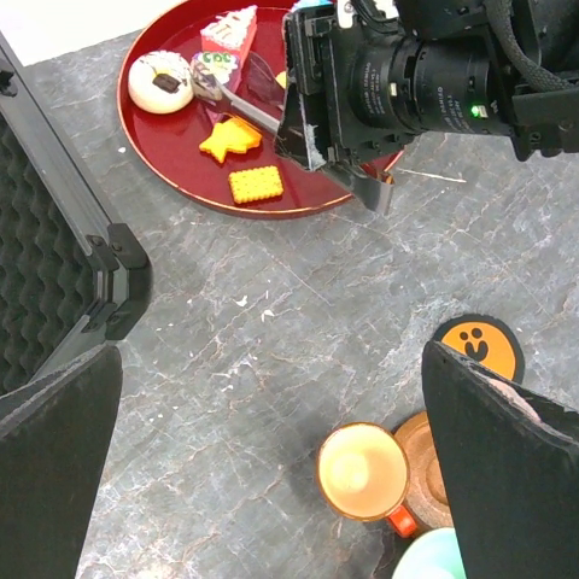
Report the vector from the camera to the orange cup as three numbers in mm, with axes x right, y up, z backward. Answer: (59, -115, -359)
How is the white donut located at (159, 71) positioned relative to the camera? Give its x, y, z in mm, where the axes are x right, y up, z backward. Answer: (-115, 217, -514)
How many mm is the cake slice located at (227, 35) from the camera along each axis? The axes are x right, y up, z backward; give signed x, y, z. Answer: (-50, 264, -536)
